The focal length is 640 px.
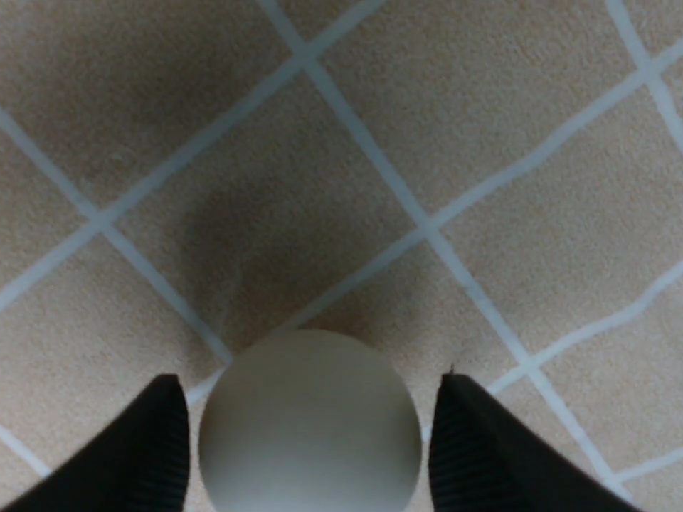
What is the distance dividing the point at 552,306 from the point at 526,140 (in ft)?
0.11

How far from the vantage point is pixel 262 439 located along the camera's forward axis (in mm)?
97

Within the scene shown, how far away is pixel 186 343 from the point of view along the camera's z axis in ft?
0.41

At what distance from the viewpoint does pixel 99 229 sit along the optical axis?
0.12 meters

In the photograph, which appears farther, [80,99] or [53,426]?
[53,426]

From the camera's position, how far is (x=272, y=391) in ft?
0.33

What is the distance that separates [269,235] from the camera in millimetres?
120

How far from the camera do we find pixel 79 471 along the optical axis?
0.08 metres

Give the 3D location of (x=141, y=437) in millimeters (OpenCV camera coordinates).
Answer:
(-28, 26, 89)

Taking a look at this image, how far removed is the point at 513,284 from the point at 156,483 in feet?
0.25

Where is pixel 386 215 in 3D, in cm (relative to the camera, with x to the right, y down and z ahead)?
(0.8, -0.8, 12.1)

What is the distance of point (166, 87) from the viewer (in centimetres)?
10.8

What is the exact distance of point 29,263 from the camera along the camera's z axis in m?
0.12

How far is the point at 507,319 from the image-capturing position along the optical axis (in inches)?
5.19

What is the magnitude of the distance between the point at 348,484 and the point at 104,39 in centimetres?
8.1

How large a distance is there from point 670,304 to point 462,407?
5.9 centimetres

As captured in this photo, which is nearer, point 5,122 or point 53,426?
point 5,122

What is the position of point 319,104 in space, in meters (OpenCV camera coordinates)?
(-0.004, -0.026, 0.112)

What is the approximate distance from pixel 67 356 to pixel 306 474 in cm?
5.7

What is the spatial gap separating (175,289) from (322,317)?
29 mm
